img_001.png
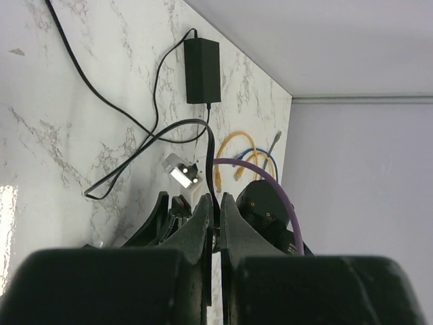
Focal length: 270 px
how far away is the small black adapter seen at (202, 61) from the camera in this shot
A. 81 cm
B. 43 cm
B
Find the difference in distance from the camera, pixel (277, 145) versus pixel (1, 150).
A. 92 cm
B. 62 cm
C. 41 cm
B
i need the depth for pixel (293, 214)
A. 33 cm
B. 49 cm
A
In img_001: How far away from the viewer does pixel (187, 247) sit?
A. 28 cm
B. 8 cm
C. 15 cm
B
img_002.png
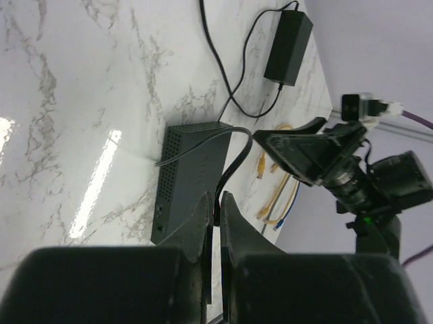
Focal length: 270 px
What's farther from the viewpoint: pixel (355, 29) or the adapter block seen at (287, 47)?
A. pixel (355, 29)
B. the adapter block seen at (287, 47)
A
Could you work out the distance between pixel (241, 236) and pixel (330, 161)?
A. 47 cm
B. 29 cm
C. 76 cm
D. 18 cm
B
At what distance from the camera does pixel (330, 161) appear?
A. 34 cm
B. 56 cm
A
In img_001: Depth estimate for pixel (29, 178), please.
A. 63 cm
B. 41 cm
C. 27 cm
C
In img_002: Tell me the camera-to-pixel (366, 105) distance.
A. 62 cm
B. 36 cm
B
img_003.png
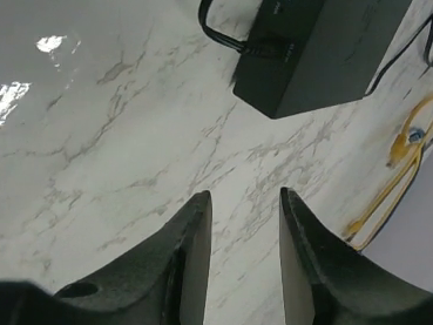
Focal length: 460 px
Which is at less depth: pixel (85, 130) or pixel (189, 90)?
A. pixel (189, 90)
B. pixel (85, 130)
B
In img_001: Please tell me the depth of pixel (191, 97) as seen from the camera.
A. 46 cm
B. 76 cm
A
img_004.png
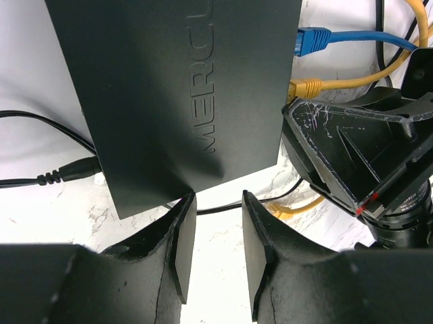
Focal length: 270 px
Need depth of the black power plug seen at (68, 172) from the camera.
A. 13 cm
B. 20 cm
A
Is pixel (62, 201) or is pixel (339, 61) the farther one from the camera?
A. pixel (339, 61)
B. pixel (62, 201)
A
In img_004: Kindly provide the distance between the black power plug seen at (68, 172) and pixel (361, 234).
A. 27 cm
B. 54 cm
B
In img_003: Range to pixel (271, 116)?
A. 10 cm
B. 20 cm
B
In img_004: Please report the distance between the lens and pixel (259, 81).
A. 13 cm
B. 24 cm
A
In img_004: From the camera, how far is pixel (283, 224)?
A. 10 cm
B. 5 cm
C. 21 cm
A
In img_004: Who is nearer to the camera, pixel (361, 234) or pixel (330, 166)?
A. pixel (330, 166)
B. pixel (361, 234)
A
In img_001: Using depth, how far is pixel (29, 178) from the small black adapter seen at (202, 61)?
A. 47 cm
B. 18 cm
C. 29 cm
C
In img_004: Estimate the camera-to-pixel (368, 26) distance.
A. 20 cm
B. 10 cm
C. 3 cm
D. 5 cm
A
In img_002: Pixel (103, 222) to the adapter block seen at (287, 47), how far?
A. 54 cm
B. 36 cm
B
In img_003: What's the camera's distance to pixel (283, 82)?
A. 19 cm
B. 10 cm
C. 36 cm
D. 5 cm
A
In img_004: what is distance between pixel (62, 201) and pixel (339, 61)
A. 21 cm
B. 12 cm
A
